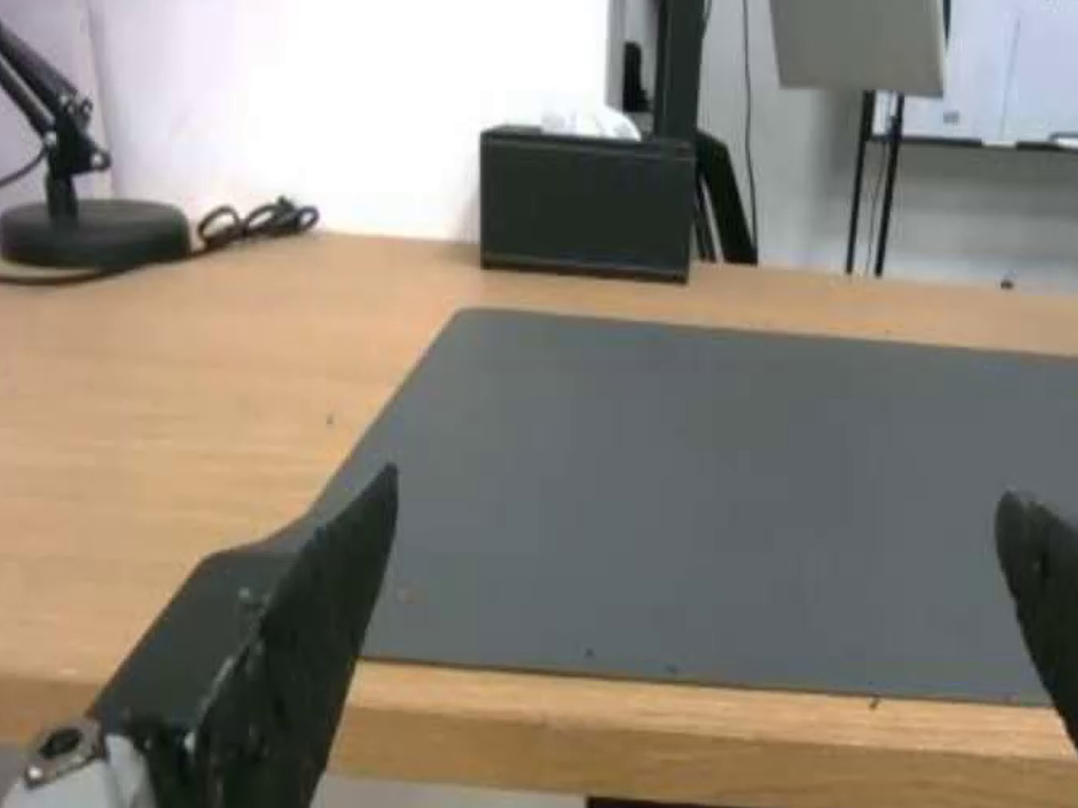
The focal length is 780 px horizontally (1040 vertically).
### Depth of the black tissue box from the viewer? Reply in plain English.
0.737 metres or so.

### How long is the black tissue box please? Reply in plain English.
It's 0.199 metres long.

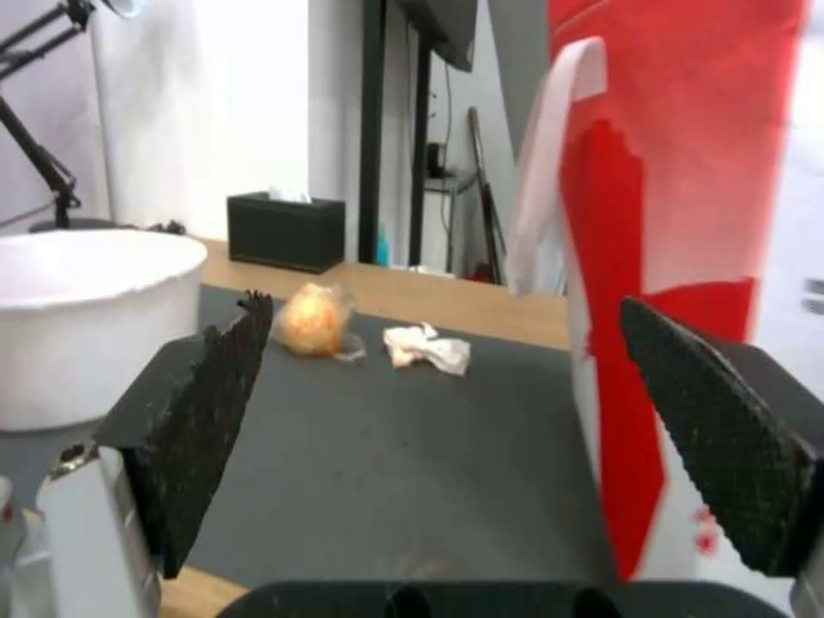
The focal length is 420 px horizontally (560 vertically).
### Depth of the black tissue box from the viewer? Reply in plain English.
0.808 metres or so.

